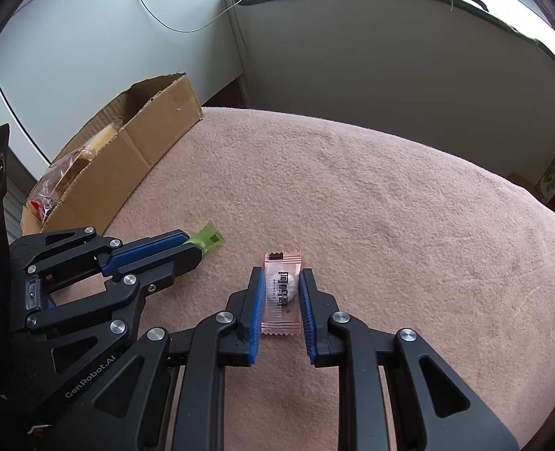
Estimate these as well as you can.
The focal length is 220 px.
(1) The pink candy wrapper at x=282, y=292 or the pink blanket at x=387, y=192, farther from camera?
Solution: pink blanket
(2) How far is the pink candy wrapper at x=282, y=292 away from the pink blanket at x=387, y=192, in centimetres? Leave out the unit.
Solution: 10.5
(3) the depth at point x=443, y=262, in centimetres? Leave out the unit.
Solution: 11.8
